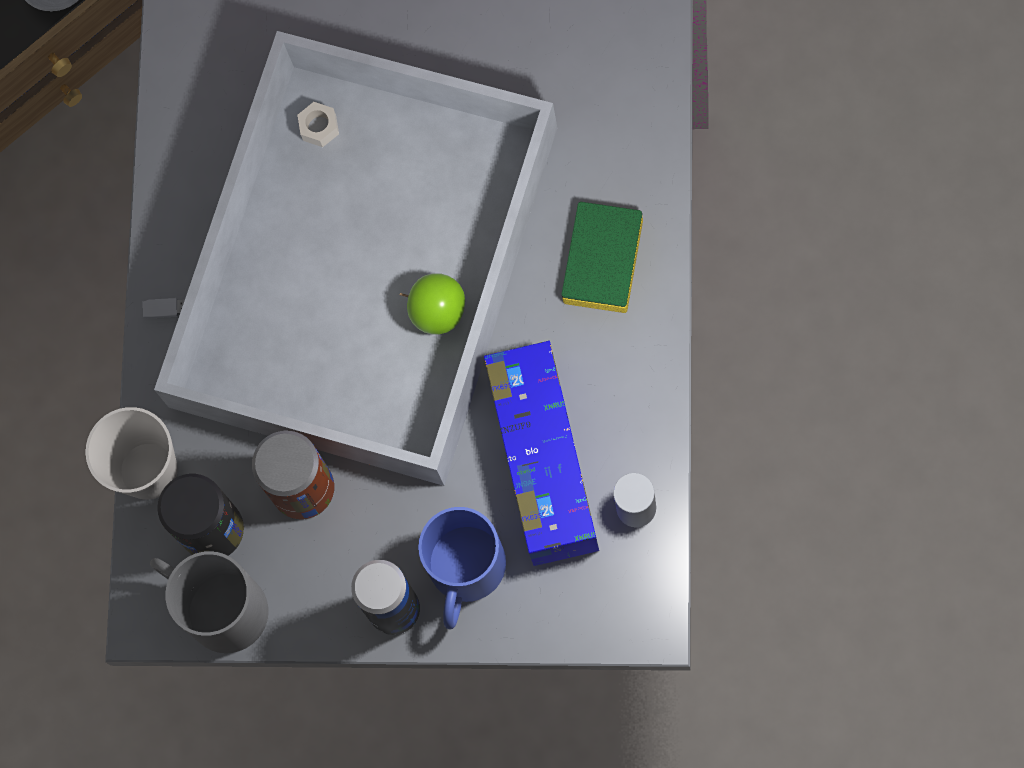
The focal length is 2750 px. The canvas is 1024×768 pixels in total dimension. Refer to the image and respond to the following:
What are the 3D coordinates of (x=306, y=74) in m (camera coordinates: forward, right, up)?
(2.917, -0.218, 0.329)

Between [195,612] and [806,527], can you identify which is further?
[806,527]

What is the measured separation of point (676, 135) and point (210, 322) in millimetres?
524

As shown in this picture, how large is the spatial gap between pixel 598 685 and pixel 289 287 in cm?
102.9

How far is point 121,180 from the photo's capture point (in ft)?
12.852

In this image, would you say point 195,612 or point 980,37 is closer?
point 195,612

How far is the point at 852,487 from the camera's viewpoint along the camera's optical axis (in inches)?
146.71

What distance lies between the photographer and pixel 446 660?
275.3cm

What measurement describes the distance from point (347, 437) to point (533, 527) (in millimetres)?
208

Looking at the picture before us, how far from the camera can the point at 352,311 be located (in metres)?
2.848

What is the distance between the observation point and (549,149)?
287.2cm

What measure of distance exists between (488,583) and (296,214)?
455mm

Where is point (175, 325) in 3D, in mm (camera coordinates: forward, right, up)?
(2863, -351, 61)

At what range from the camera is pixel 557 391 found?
274.0 cm

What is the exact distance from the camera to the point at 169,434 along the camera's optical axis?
273.4cm

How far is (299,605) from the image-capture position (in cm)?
277.9
